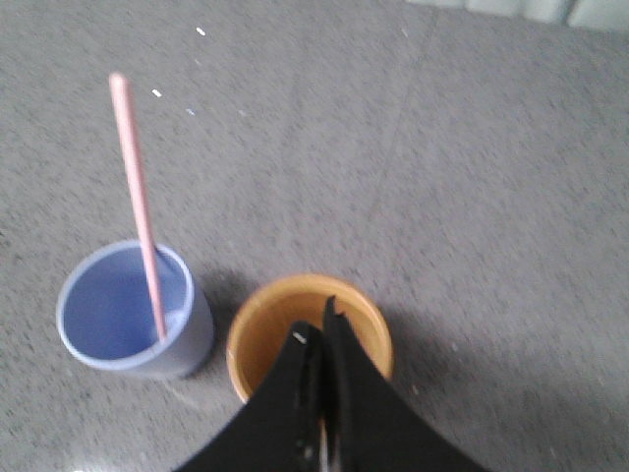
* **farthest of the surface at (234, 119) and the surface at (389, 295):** the surface at (234, 119)
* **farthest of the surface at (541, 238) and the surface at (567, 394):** the surface at (541, 238)
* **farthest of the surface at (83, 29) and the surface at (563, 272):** the surface at (83, 29)
